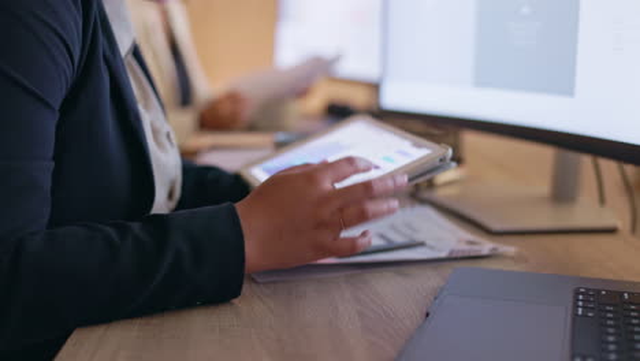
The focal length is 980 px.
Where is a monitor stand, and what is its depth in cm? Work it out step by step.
Position in the image: (528, 204)
Edges: (420, 197), (611, 212)
Span in the image = sqrt((611 - 420)^2 + (212 - 197)^2) = 192 px
Physical span ≈ 22.7 cm
Distance = focal length * physical span / span in the image = 980 * 22.7 / 192 = 115.9 cm
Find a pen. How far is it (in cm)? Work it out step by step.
Position in the image: (390, 248)
Edges: (356, 255), (423, 242)
Span in the image = sqrt((423 - 356)^2 + (255 - 242)^2) = 68 px
Physical span ≈ 6.8 cm
Distance = focal length * physical span / span in the image = 980 * 6.8 / 68 = 98.0 cm
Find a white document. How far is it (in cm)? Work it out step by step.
Position in the image: (398, 230)
Edges: (253, 276), (513, 249)
Span in the image = sqrt((513 - 253)^2 + (276 - 249)^2) = 261 px
Physical span ≈ 27.3 cm
Distance = focal length * physical span / span in the image = 980 * 27.3 / 261 = 102.5 cm
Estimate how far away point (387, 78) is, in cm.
127.0
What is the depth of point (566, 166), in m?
1.17
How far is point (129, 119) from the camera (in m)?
0.94
